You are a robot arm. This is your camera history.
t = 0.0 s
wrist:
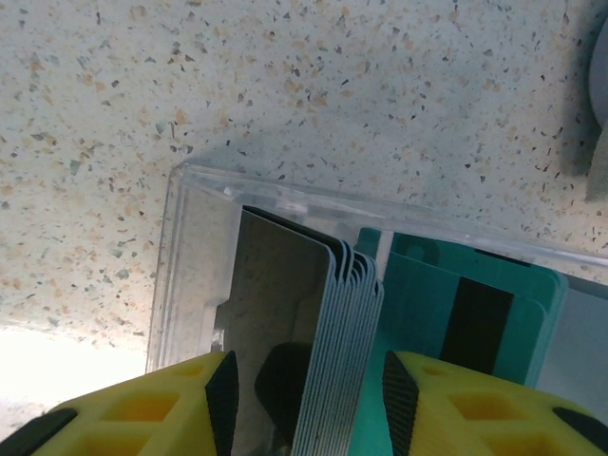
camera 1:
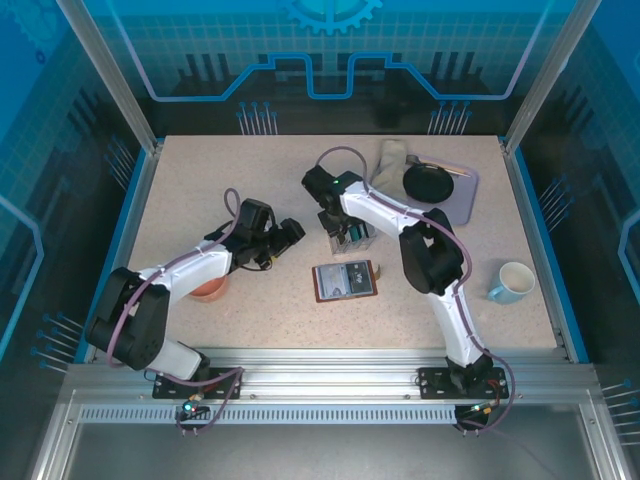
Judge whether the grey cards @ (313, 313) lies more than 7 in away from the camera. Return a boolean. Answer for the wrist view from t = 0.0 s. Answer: False
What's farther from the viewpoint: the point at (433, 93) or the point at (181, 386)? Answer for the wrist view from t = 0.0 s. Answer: The point at (433, 93) is the more distant one.
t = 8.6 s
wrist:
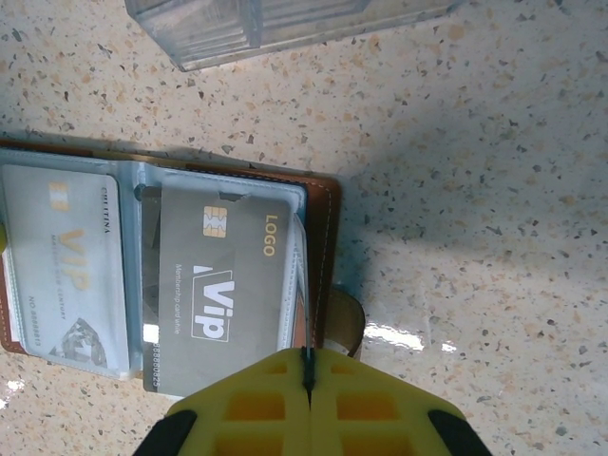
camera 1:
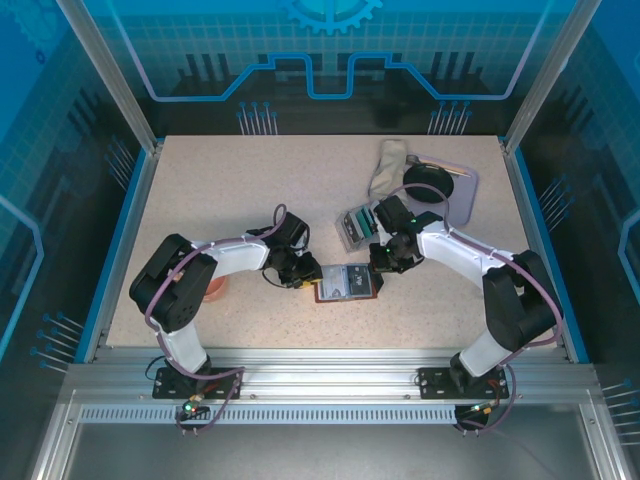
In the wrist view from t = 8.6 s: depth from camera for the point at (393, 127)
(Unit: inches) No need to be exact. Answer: Estimated at 5 in.
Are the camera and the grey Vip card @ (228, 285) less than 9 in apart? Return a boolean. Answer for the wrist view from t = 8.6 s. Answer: True
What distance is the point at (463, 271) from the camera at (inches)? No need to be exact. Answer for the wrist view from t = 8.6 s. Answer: It's 5 in away.
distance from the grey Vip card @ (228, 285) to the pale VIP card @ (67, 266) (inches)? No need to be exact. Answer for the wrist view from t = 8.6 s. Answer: Around 3 in, point to point.
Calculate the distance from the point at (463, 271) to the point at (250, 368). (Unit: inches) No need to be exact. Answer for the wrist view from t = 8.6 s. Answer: About 3 in, straight-line.
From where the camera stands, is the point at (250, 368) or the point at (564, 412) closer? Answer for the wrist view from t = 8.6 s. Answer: Pretty sure it's the point at (250, 368).
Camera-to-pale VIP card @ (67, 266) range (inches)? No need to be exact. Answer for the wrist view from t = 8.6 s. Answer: Roughly 6 in.
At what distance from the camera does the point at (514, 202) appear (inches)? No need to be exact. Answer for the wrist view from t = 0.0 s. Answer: Its depth is about 6 in.
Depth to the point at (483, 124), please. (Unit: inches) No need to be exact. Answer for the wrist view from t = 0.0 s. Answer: Close to 5 in.
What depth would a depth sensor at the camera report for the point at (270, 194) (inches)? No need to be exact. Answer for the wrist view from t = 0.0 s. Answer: Estimated at 5 in.
